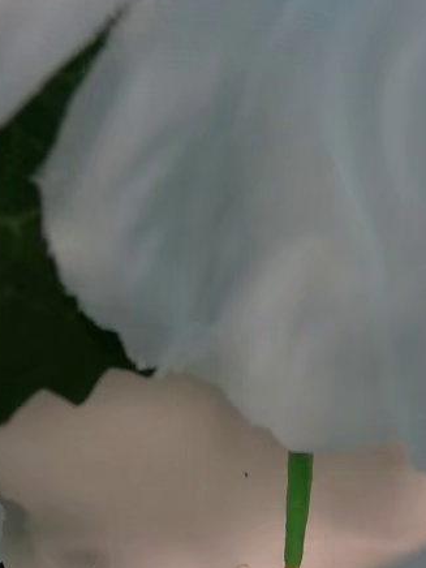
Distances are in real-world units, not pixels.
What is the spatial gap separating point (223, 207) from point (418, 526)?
0.275 feet

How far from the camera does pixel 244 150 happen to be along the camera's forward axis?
0.367 ft

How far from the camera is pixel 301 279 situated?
0.360ft

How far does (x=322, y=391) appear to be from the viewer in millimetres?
110

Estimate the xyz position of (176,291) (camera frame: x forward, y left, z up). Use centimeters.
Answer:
(10.6, 0.7, -0.2)

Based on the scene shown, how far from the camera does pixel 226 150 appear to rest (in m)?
0.110

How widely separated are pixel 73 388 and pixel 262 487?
0.161 ft

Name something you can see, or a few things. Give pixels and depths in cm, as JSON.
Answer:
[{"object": "green stem", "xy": [298, 506], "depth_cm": 11.3}]

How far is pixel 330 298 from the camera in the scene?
109mm

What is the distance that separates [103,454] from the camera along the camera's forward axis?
117mm

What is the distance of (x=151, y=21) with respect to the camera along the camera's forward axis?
0.369 feet

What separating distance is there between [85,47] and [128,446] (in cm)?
8.7

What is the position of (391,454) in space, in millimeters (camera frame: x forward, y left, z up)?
(110, -40, -38)

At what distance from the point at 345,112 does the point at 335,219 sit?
24mm

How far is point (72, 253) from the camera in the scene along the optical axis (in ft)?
0.357
